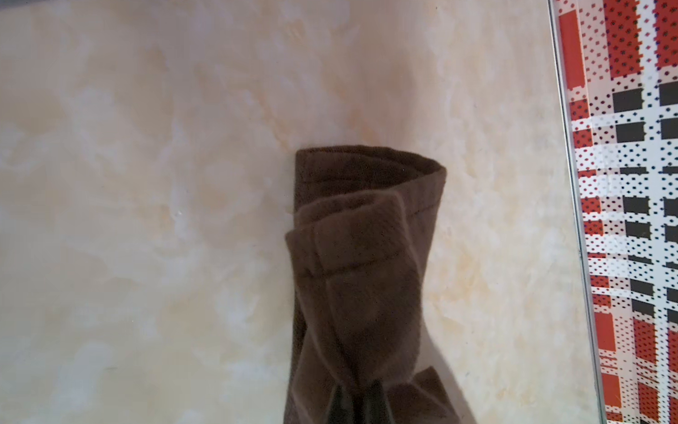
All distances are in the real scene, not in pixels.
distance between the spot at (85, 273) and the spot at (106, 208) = 2.4 centimeters
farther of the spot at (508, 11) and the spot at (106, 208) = the spot at (508, 11)
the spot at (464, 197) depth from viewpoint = 22.3 centimeters
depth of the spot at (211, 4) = 13.5 centimeters
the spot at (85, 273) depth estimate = 12.0 centimeters
